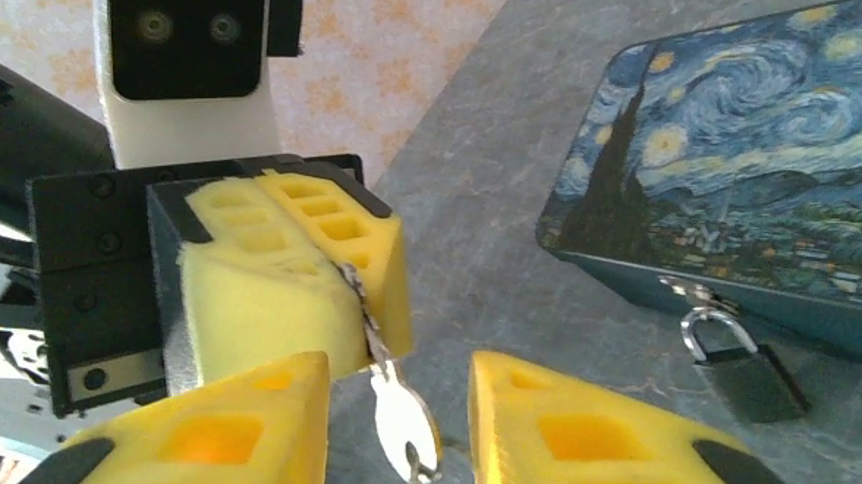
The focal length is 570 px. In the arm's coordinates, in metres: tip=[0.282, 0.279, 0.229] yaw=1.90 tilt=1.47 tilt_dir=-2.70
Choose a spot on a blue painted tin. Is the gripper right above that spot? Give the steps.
Blue painted tin: at (746, 138)
Where the gripper would land: below the picture
Offset right in the picture ~ 0.063 m
Offset up in the picture ~ 0.137 m
Picture right, in the arm's axes = (cos(yaw), sin(yaw)) = (cos(1.90), sin(1.90)) = (-0.323, 0.946)
Picture up, in the arm's axes = (-sin(yaw), cos(yaw)) = (-0.946, -0.323)
Move = offset right * picture right + offset up * picture up = 0.063 * (-0.323, 0.946) + 0.137 * (-0.946, -0.323) = (-0.150, 0.015) m
Goal = tip + move = (0.282, 0.279) + (-0.150, 0.015) = (0.132, 0.294) m
Distance to move = sqrt((-0.150)**2 + 0.015**2) = 0.151 m
Lined up (within 0.02 m)? 0.151 >= 0.02, so no
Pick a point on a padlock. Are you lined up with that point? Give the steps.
Padlock: at (746, 370)
Where the gripper would land: below the picture
Offset right in the picture ~ 0.004 m
Offset up in the picture ~ 0.084 m
Picture right, in the arm's axes = (cos(yaw), sin(yaw)) = (cos(1.90), sin(1.90)) = (-0.323, 0.946)
Picture up, in the arm's axes = (-sin(yaw), cos(yaw)) = (-0.946, -0.323)
Move = offset right * picture right + offset up * picture up = 0.004 * (-0.323, 0.946) + 0.084 * (-0.946, -0.323) = (-0.081, -0.023) m
Goal = tip + move = (0.282, 0.279) + (-0.081, -0.023) = (0.201, 0.256) m
Distance to move = sqrt((-0.081)**2 + (-0.023)**2) = 0.084 m
Lined up (within 0.02 m)? 0.084 >= 0.02, so no
